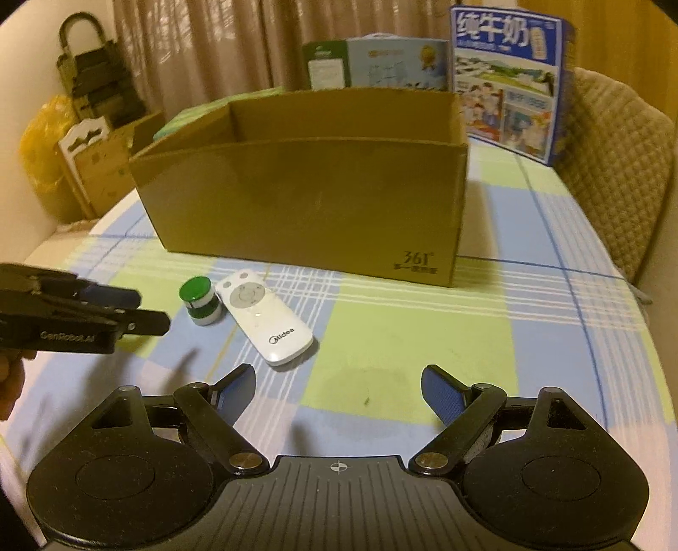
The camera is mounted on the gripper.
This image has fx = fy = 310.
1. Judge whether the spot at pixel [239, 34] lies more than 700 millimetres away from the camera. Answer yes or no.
yes
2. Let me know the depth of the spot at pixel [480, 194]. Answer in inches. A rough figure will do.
15 inches
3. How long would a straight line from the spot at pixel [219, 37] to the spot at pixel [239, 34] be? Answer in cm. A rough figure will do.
11 centimetres
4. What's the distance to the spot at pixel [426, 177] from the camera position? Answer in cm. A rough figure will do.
20 centimetres
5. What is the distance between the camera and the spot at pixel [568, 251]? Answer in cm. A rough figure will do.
28 centimetres
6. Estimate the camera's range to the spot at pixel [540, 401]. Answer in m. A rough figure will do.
0.07 metres
